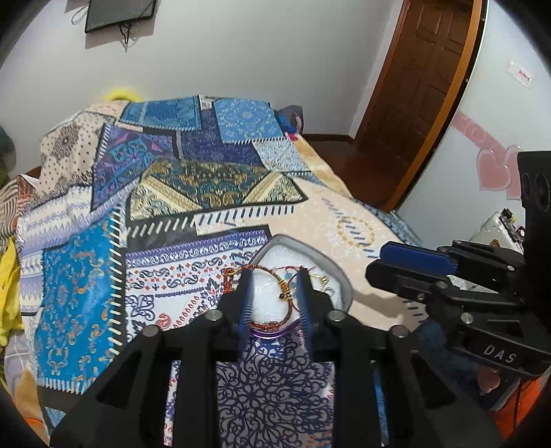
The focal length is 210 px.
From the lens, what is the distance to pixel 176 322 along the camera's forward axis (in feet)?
0.52

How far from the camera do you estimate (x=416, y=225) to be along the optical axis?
3.453 ft

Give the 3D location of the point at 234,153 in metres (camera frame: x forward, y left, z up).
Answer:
(0.517, 0.106, 0.175)

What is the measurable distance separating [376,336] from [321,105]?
74.00 inches

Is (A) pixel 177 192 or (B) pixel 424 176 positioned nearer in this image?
(A) pixel 177 192

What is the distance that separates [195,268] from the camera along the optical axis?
7.83 inches

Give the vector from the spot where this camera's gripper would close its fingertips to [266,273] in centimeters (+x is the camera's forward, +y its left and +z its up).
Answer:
(6.0, 0.9, -1.2)

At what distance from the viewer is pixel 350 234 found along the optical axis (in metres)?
0.26

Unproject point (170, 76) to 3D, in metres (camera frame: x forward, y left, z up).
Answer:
(0.891, 0.609, 0.839)

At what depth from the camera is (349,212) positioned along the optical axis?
28.8 cm

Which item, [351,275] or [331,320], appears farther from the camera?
[351,275]

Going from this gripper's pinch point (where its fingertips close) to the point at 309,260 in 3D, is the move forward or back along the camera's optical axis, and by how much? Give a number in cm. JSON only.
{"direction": "forward", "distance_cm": 7.3}

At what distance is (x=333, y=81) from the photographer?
4.691ft

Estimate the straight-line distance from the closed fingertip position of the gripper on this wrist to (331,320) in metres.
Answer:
0.06

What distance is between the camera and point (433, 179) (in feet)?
2.94

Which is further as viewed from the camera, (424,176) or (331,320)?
(424,176)

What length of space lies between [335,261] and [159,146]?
0.45 metres

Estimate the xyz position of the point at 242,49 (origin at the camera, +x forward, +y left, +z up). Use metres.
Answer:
(0.966, 0.205, 1.053)

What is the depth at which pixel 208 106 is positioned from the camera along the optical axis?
0.59m

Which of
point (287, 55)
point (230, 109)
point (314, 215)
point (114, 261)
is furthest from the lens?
point (287, 55)

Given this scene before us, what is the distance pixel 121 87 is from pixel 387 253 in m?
1.38

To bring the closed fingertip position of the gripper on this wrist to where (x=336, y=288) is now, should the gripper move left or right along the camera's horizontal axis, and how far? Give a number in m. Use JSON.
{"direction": "right", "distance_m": 0.055}

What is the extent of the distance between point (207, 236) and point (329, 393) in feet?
0.65

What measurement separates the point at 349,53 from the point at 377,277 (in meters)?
1.89

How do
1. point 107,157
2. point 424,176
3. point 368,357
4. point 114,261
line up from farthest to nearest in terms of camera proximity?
point 424,176 → point 107,157 → point 114,261 → point 368,357

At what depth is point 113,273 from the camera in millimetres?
163

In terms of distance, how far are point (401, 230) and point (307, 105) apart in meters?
1.58
